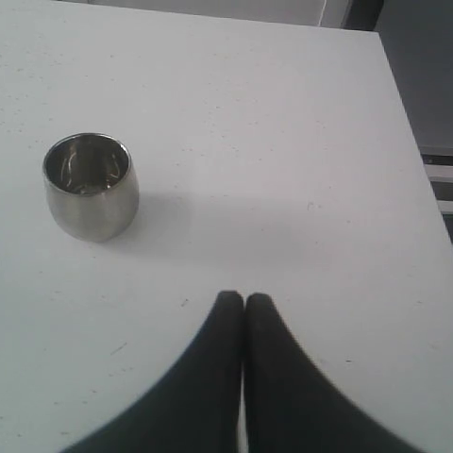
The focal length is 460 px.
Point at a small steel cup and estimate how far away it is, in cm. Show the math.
Location: (92, 158)
Edge pixels: (78, 134), (104, 240)
Size in pixels = √((104 − 78)² + (240 − 134)²) = 109 px
Physical size ≈ 9.2 cm
Depth = focal length × physical size ÷ size in pixels = 460 × 9.2 ÷ 109 = 38.8 cm
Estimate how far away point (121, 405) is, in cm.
34.1
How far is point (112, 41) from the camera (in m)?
0.59
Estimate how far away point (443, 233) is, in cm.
46.9
